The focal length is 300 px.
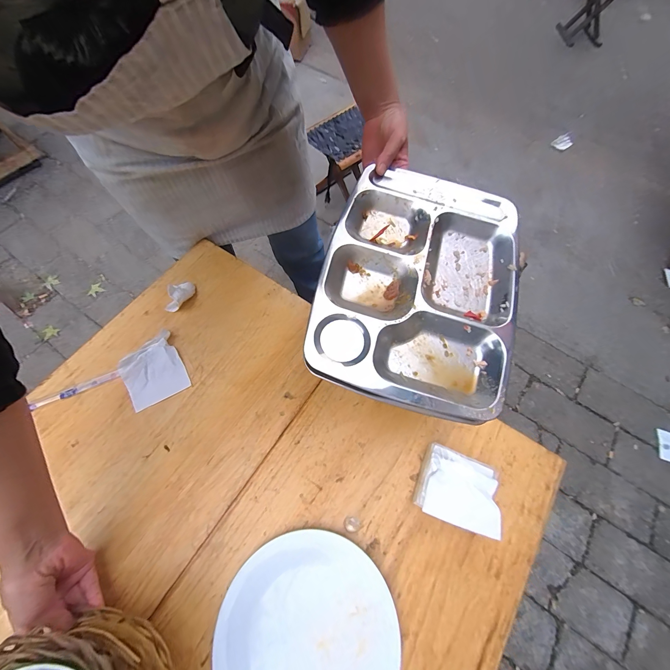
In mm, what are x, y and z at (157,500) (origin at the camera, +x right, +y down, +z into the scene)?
(-261, 242, 436)

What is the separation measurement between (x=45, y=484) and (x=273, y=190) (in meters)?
0.56

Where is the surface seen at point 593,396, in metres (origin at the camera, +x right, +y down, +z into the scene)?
(0.880, 0.209, 1.014)

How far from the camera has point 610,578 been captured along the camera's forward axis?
83.7 cm

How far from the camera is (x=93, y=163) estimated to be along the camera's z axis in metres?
0.48

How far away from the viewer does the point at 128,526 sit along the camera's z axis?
42.2 centimetres

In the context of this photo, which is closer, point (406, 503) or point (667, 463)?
point (406, 503)

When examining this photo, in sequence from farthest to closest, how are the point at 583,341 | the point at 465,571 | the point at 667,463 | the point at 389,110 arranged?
the point at 583,341
the point at 667,463
the point at 389,110
the point at 465,571

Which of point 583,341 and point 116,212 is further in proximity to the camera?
point 116,212

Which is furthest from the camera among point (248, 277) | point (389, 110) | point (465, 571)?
point (248, 277)

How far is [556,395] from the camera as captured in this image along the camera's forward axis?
3.370 feet

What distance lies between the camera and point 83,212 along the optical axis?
139.3cm

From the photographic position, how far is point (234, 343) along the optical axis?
1.769ft

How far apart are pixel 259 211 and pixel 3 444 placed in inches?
20.40

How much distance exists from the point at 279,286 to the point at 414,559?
1.598ft

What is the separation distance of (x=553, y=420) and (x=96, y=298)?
1.78 m

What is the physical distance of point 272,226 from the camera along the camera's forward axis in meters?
0.66

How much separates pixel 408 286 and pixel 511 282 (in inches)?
5.71

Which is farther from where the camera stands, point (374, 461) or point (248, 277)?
point (248, 277)

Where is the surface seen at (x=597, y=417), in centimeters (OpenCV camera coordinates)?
(87.7, 27.5, 99.5)

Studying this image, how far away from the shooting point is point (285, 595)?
15.24 inches

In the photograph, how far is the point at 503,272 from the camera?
42.3 cm

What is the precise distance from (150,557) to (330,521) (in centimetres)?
24.9
